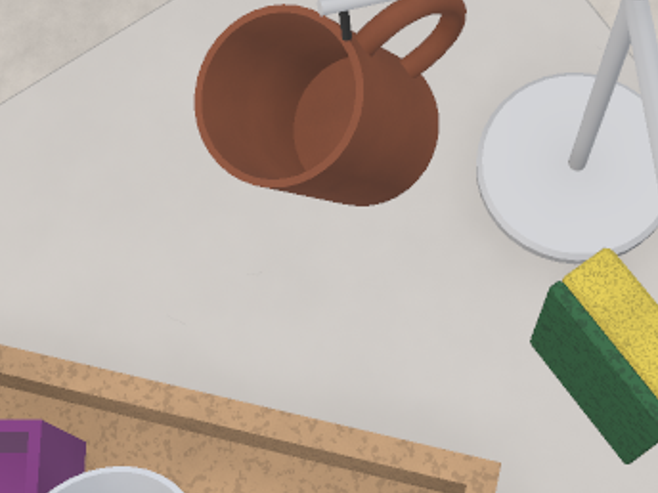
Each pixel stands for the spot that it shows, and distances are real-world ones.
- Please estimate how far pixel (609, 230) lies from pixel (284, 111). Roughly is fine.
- About 231 mm
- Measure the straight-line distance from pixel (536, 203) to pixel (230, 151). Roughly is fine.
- About 264 mm
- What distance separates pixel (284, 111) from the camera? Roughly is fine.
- About 563 mm
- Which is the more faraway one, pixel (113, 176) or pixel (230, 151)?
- Pixel (113, 176)
